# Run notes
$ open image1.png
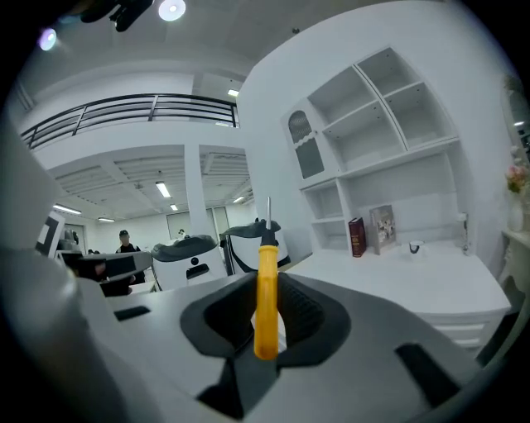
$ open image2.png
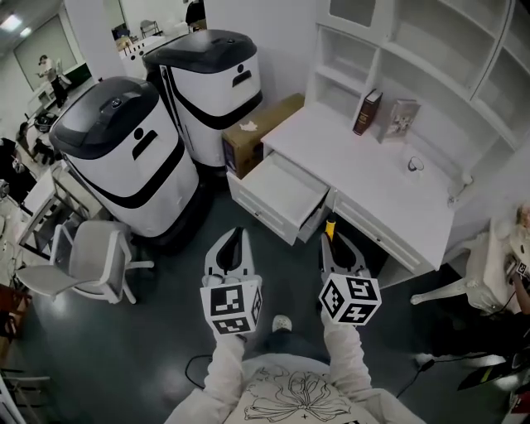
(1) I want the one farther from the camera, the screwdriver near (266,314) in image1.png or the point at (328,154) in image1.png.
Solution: point at (328,154) in image1.png
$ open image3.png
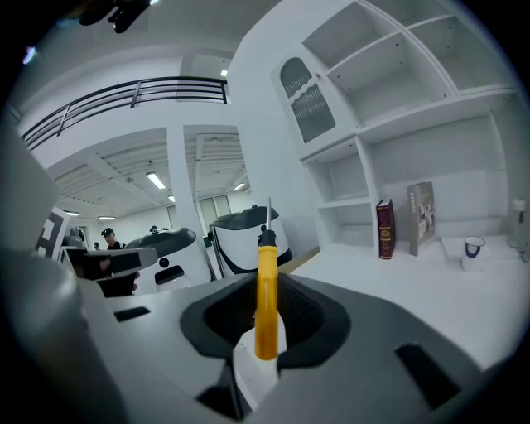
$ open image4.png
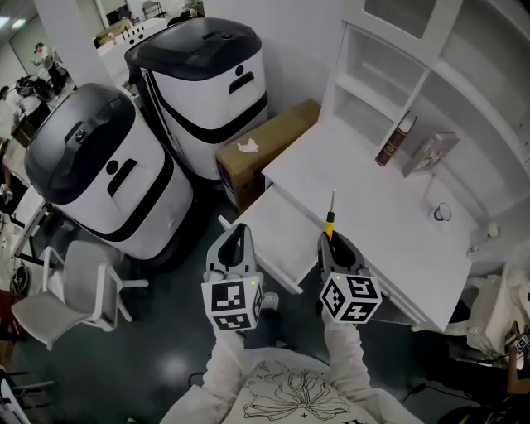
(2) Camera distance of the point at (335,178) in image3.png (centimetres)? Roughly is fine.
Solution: 72
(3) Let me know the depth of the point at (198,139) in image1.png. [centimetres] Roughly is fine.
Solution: 166
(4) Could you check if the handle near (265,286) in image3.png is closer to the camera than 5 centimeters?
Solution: no
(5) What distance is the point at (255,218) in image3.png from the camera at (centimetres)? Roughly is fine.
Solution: 90
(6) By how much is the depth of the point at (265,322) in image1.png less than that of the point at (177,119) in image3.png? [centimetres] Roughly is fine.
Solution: 116
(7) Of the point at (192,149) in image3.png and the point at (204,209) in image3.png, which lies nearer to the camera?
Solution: point at (192,149) in image3.png
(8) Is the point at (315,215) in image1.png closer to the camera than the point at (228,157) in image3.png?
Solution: yes
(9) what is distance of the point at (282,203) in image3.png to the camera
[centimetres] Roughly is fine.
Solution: 125
